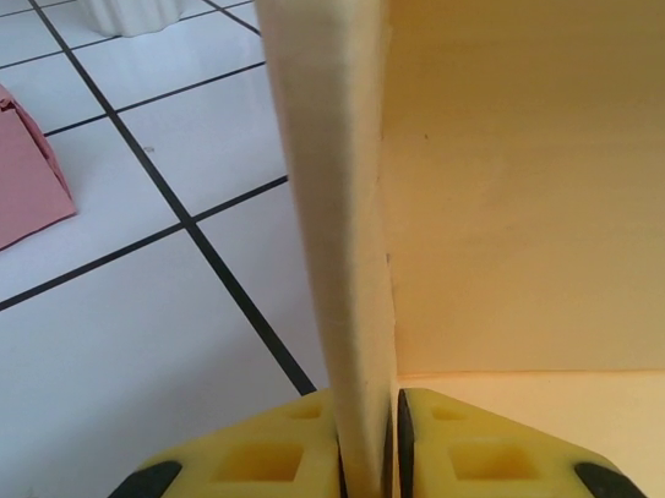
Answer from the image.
Right now, the pink paper box seen at [25, 195] is six inches from the gripper tips.
